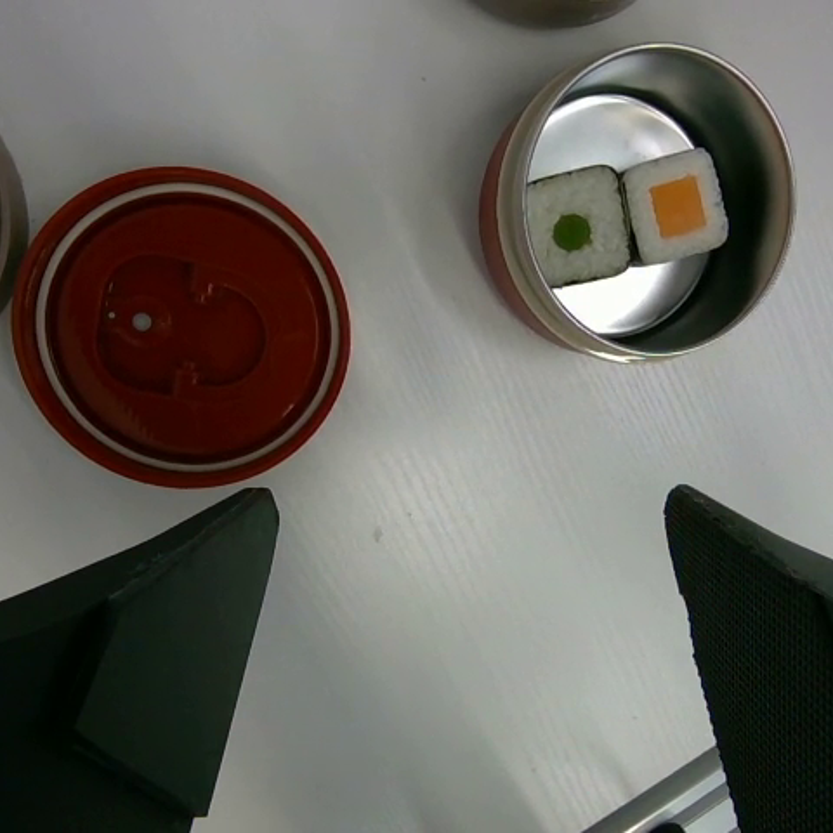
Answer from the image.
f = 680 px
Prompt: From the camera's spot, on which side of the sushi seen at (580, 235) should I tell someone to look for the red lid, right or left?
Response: left

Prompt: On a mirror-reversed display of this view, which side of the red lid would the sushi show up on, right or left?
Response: left

